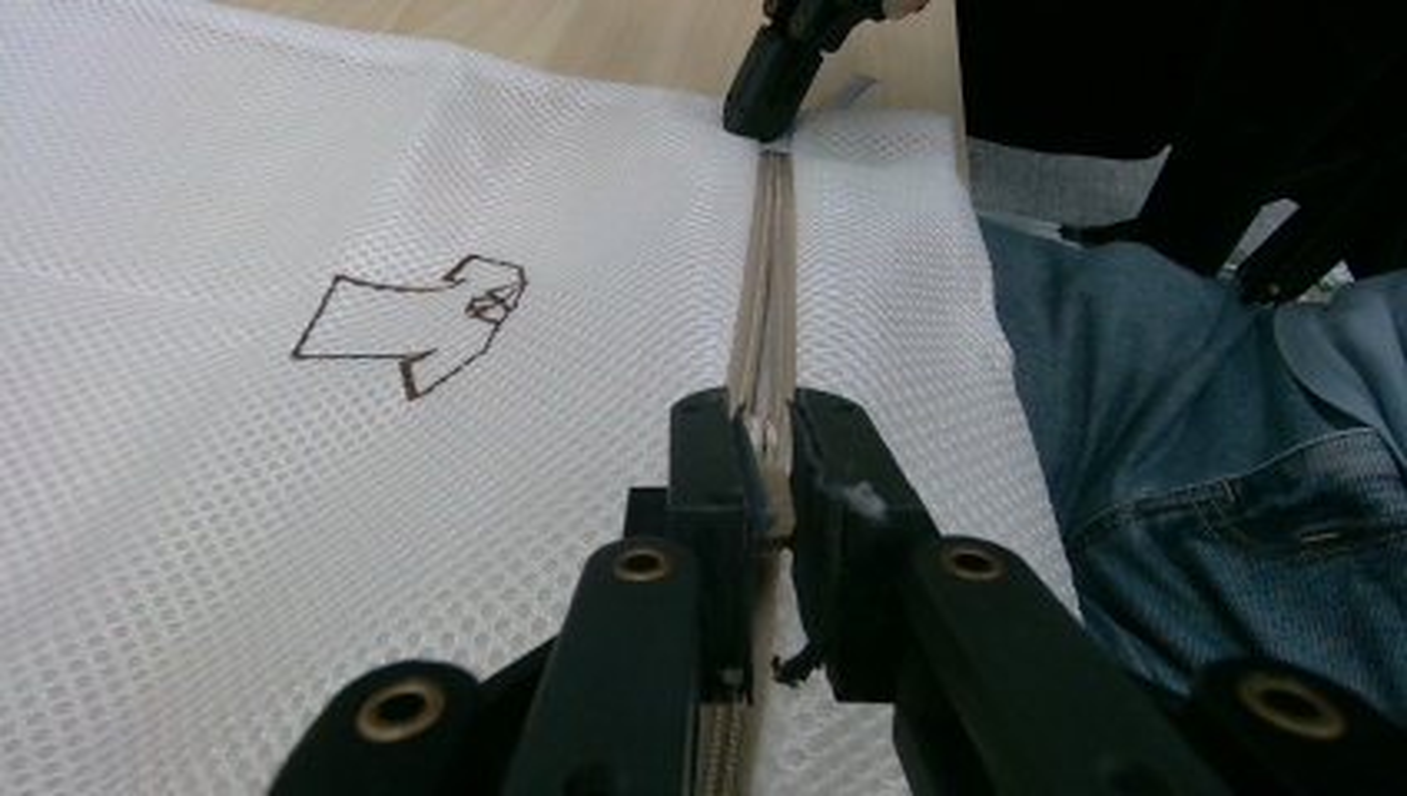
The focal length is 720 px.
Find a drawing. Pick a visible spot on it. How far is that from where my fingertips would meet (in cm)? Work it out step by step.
Where the fingertips would meet: pixel (764, 446), depth: about 11.4 cm
Drawing: pixel (416, 326), depth: about 21.8 cm
Forward = object depth - fingertip depth = 21.8 - 11.4 = 10.4 cm
Right of the fingertips: about -9.7 cm
Down from the fingertips: about -2.9 cm
Total distance = sqrt(forward^2 + right^2 + down^2) = sqrt(10.4^2 + (-9.7)^2 + (-2.9)^2) = 14.5 cm
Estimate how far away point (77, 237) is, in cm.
21.8
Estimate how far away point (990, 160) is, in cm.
169.9
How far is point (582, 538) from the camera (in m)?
0.183
